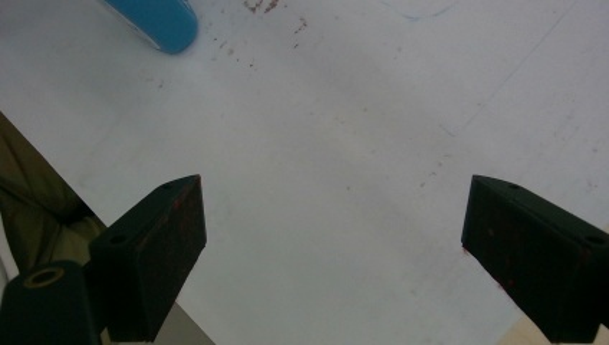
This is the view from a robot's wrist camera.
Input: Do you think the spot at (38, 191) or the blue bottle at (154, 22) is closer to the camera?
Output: The blue bottle at (154, 22).
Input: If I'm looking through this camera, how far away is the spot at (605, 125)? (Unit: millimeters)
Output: 238 mm.
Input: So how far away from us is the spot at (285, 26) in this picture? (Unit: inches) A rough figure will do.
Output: 11 in.
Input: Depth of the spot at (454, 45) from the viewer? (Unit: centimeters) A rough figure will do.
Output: 26 cm.
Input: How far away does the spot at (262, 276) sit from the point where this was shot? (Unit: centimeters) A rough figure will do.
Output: 26 cm.
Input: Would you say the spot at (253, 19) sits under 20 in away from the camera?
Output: Yep.
